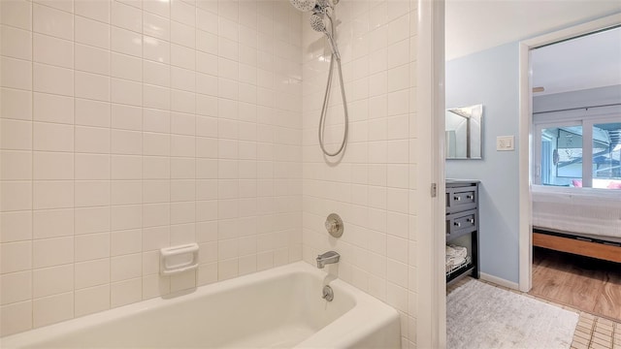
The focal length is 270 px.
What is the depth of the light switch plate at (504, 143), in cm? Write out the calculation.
Edge pixels: (496, 143), (514, 143)
Physical size ≈ 16.6 cm
Size in pixels = 514 - 496 = 18 px
Distance = focal length * physical size / size in pixels = 270 * 16.6 / 18 = 249.0 cm
